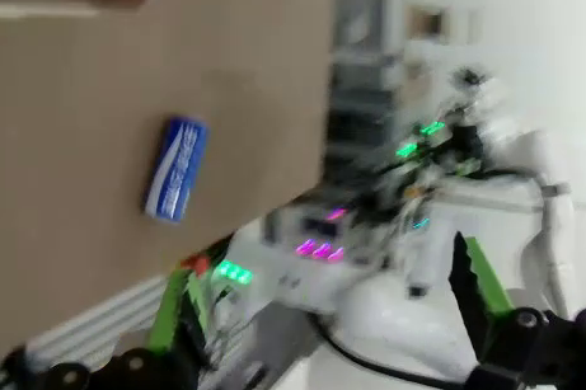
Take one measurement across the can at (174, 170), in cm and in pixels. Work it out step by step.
Actual size: about 12.9 cm
Edges: (161, 218), (189, 118)
Size in the image = sqrt((189 - 161)^2 + (218 - 118)^2) = 104 px
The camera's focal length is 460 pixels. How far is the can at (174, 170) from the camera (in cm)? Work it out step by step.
Depth = focal length * actual size / size in the image = 460 * 12.9 / 104 = 57.1 cm
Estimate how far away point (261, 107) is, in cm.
80.1
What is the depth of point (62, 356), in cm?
60.3
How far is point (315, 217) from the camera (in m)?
2.86
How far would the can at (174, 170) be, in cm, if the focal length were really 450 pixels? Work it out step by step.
Depth = focal length * actual size / size in the image = 450 * 12.9 / 104 = 55.8 cm
